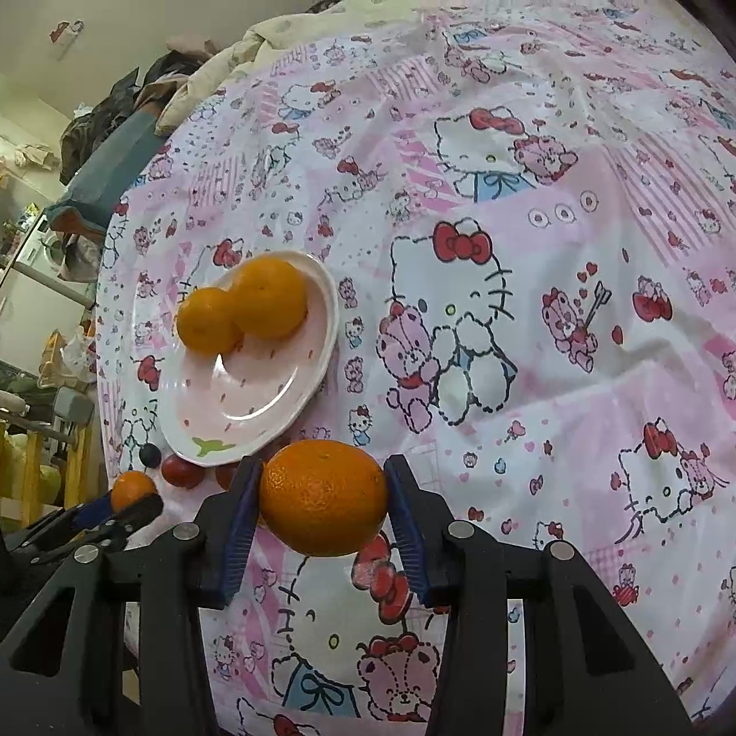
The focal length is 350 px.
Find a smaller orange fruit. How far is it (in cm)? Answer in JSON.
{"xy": [206, 328], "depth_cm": 28.8}
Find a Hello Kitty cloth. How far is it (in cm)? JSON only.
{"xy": [543, 208], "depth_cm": 18.3}
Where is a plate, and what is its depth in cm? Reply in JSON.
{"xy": [222, 407], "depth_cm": 29.5}
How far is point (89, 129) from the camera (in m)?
0.585
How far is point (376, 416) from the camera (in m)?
0.209
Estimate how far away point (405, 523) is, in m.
0.084
